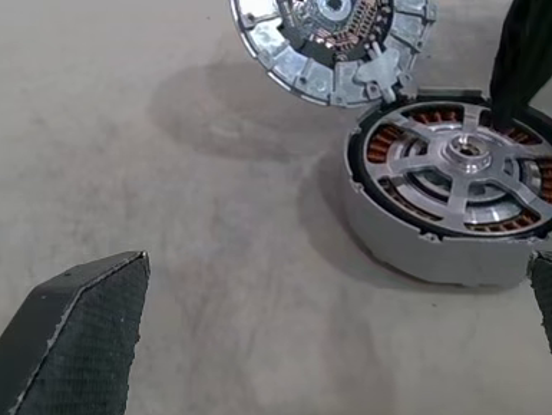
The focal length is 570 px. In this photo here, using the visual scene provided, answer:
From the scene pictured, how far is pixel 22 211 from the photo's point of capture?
0.769 feet

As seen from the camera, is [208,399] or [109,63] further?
[109,63]

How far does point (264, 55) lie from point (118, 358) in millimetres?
167

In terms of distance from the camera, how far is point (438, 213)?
20.1cm

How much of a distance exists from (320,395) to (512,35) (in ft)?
0.49

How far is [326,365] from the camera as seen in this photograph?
0.18 m

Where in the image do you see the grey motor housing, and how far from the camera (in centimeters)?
(466, 190), 20.9 centimeters

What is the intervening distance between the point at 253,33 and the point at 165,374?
0.440 feet

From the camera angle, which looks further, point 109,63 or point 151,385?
point 109,63

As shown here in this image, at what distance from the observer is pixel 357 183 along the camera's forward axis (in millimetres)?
209

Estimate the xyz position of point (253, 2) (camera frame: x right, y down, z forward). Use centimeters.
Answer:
(-1.0, -8.2, 23.0)

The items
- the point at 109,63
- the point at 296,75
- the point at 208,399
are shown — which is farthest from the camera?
the point at 109,63

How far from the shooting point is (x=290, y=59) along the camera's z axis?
23.4cm

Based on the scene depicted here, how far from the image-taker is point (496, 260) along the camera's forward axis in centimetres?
19.5

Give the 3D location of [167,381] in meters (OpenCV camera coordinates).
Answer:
(-0.035, 0.056, 0.182)

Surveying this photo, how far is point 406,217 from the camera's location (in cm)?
19.9

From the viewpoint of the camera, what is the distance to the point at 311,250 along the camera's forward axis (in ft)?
0.71
